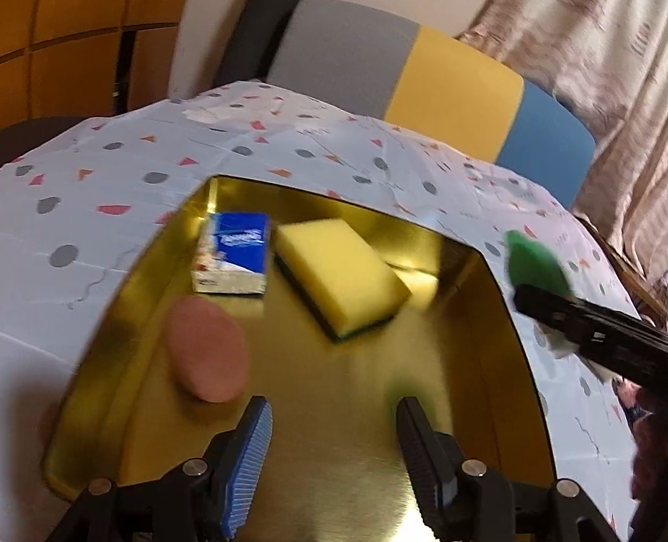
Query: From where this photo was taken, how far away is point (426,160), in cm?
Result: Roughly 65.3 cm
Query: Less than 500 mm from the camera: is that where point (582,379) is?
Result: Yes
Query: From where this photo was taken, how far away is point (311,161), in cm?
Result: Roughly 47.5 cm
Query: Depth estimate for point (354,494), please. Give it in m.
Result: Roughly 0.158 m
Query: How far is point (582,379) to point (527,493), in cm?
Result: Roughly 39.2 cm
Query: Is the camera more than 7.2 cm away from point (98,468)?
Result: Yes
